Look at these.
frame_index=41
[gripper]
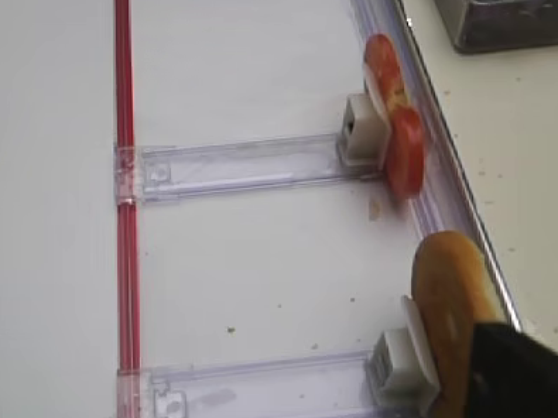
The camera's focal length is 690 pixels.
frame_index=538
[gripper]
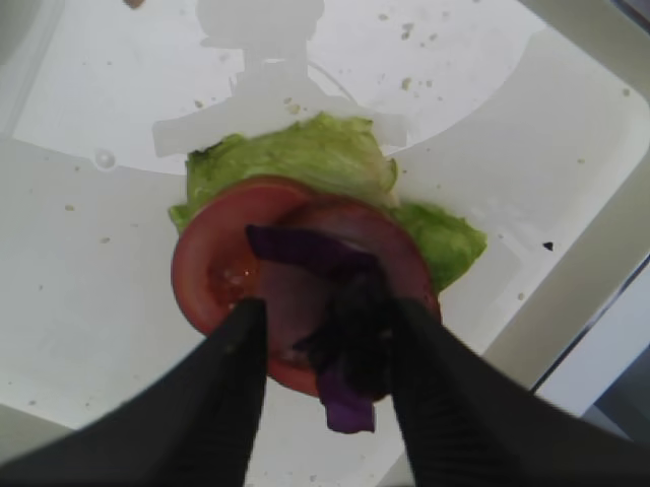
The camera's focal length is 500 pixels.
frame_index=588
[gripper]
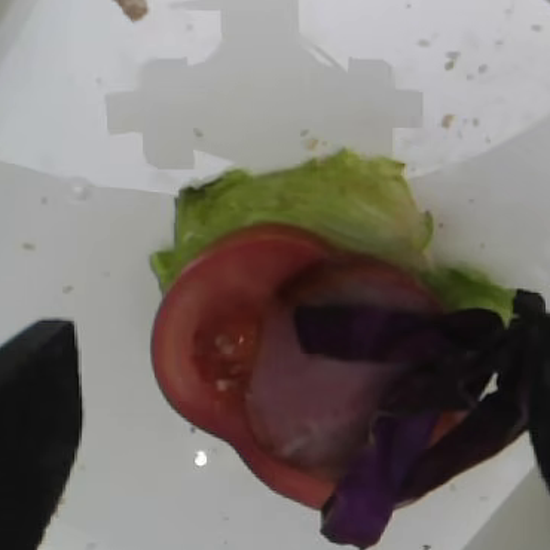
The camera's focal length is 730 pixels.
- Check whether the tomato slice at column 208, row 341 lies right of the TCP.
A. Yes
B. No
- B
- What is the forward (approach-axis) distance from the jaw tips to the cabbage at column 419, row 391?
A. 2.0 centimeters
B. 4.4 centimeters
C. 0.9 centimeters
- B
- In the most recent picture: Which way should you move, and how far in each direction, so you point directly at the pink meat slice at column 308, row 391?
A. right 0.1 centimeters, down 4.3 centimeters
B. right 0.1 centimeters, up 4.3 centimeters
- A
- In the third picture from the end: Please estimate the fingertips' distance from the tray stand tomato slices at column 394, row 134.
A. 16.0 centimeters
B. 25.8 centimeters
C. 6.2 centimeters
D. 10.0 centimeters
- B
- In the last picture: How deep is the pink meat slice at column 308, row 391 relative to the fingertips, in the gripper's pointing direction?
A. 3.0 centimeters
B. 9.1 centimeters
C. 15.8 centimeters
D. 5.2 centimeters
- D
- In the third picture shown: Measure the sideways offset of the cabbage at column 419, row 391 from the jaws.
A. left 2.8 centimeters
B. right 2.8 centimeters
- B
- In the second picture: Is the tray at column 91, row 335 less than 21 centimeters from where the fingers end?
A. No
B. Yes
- B
